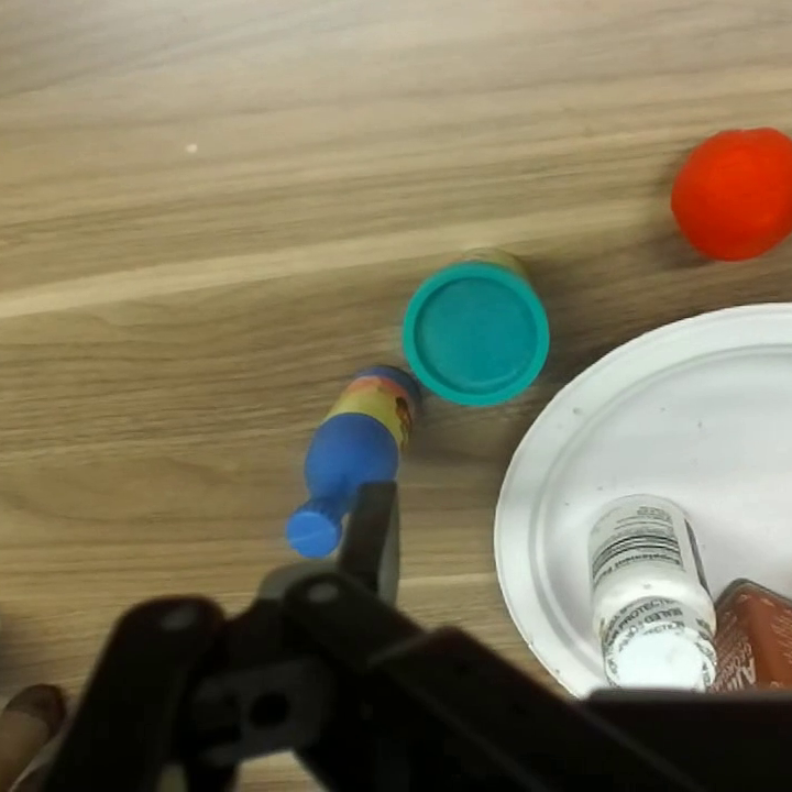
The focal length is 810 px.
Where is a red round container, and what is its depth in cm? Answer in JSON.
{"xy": [740, 194], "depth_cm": 25.7}
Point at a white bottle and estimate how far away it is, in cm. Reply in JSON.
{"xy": [649, 576], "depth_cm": 29.9}
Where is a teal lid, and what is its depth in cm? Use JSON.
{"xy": [476, 336], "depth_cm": 28.0}
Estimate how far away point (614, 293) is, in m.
0.320
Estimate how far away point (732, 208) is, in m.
0.259
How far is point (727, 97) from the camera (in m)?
0.288
